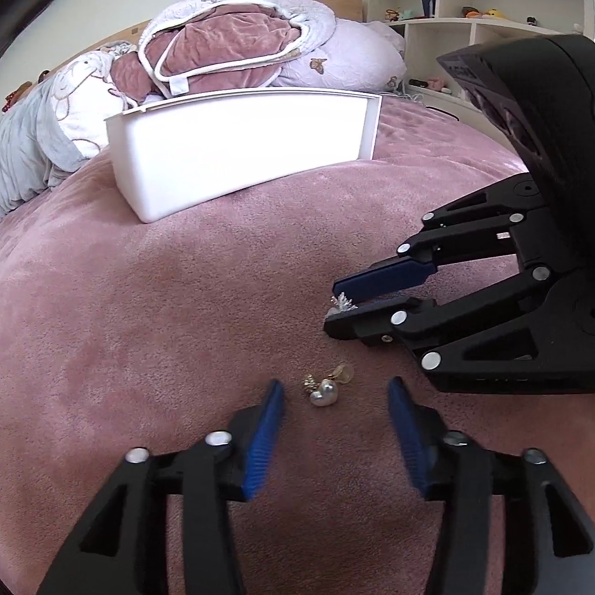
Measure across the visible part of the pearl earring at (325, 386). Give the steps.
Real span ~ 2.1 cm
Edge pixels: (307, 393), (351, 378)
Apparent span = sqrt((351 - 307)**2 + (393 - 378)**2) = 46 px
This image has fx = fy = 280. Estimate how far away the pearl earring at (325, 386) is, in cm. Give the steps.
Depth = focal length * real span / apparent span = 280 * 2.1 / 46 = 12.8 cm
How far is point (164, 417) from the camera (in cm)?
10.1
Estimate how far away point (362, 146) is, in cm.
32.1
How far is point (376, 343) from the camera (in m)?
0.13
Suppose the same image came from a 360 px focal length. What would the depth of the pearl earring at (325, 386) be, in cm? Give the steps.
Depth = focal length * real span / apparent span = 360 * 2.1 / 46 = 16.4 cm
